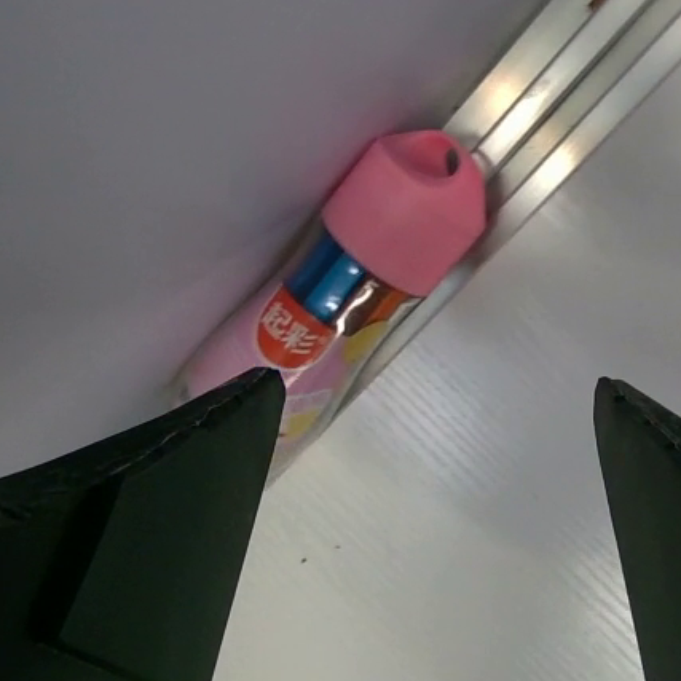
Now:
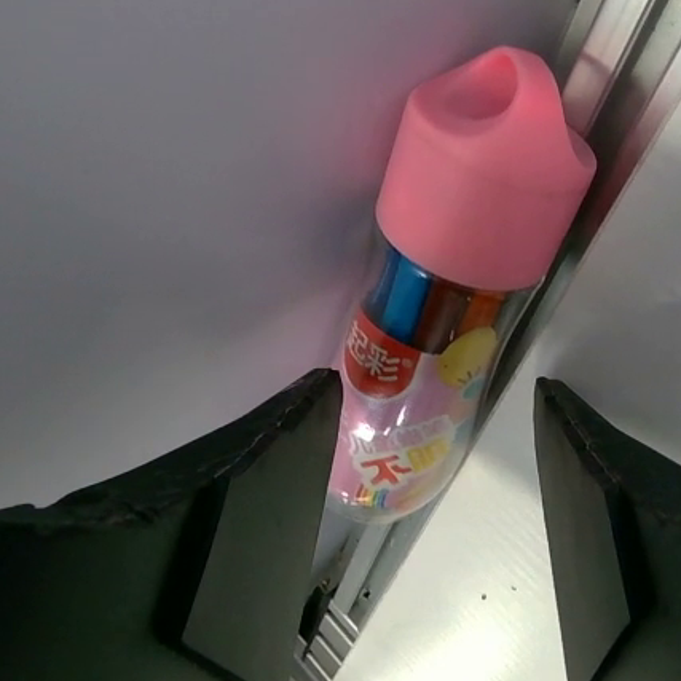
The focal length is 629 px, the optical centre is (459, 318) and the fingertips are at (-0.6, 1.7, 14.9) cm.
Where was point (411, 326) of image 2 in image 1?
[334, 310]
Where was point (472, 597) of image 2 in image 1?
[289, 559]
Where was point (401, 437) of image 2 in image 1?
[292, 404]
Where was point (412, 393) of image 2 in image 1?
[316, 366]
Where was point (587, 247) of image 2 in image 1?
[466, 283]
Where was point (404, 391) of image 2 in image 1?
[311, 364]
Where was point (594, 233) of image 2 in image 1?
[469, 271]
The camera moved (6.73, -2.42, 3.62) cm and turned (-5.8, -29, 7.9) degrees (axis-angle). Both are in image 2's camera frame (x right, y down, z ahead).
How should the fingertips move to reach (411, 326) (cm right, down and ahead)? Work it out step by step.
In image 1: (334, 310)
Lens distortion: small
Corrected for the turn = (334, 310) rotated by (5.8, 29, -7.9) degrees = (655, 239)
Parallax in x = 655 − 411 = 244 px
Pixels from centre = 655 − 459 = 196 px
Depth = (focal length × move right − pixels from centre × move ahead) ÷ parallax = (629 × 6.73 − 196 × 3.62) ÷ 244 = (4233.17 − 709.52) ÷ 244 = 3523.65 ÷ 244 = 14.4 cm
Right of the camera = (x − centre x) × depth ÷ focal length = (411 − 459) × 14.4 ÷ 629 = -1.1 cm
Down from the camera = (y − centre y) × depth ÷ focal length = (326 − 318) × 14.4 ÷ 629 = 0.2 cm
Offset = (right, down, depth) − fingertips = (-1.1, 0.2, 14.4) − (-0.6, 1.7, 14.9) = (-0.5, -1.5, -0.5) cm
Would closing now pinch that exact spot? maybe
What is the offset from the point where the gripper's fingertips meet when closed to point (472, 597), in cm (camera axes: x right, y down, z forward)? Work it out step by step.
In image 1: (289, 559)
Lens distortion: small
Corrected for the turn = (289, 559) rotated by (5.8, 29, -7.9) degrees = (644, 487)
Parallax in x = 644 − 472 = 172 px
Pixels from centre = 644 − 459 = 185 px
Depth = (focal length × move right − pixels from centre × move ahead) ÷ parallax = (629 × 6.73 − 185 × 3.62) ÷ 172 = (4233.17 − 669.7) ÷ 172 = 3563.47 ÷ 172 = 20.7 cm
Right of the camera = (x − centre x) × depth ÷ focal length = (472 − 459) × 20.7 ÷ 629 = 0.4 cm
Down from the camera = (y − centre y) × depth ÷ focal length = (597 − 318) × 20.7 ÷ 629 = 9.2 cm
Offset = (right, down, depth) − fingertips = (0.4, 9.2, 20.7) − (-0.6, 1.7, 14.9) = (1.0, 7.5, 5.8) cm
Would closing now pinch that exact spot? no
